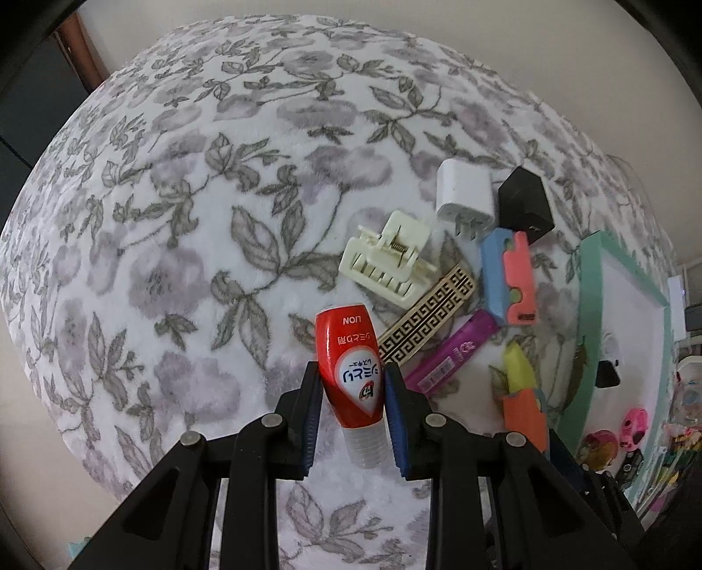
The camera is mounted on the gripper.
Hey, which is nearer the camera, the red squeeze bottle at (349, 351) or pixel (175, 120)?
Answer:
The red squeeze bottle at (349, 351).
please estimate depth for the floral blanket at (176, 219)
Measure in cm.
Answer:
Roughly 16.6 cm.
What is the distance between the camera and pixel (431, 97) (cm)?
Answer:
Roughly 21.0 cm.
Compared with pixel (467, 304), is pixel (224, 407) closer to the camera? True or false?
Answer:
True.
